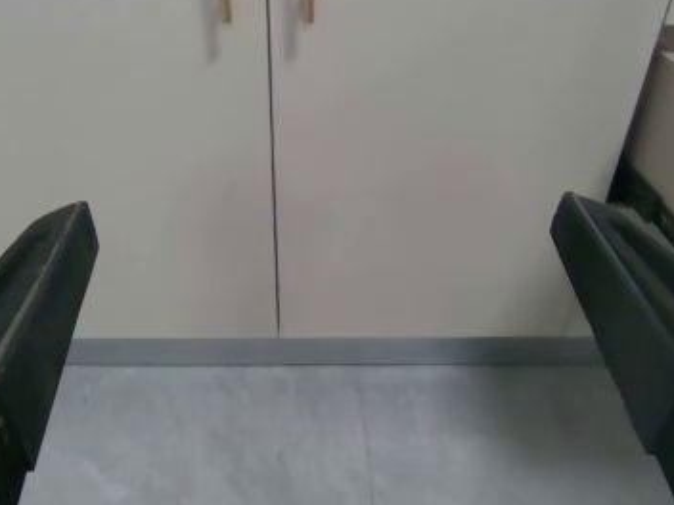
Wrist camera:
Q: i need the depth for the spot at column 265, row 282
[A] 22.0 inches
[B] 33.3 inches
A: [B]
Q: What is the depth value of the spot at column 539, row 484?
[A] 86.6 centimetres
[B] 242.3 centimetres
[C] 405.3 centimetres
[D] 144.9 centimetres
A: [A]
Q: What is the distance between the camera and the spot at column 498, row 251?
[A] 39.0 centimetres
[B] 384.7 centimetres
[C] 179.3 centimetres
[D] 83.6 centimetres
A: [D]
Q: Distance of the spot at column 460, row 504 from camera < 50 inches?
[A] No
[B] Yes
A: [B]
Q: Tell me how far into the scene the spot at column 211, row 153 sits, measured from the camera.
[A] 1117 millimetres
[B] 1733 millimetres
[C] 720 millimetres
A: [C]
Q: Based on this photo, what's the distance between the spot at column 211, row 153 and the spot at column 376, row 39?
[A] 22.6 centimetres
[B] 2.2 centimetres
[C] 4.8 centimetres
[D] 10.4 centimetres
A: [A]
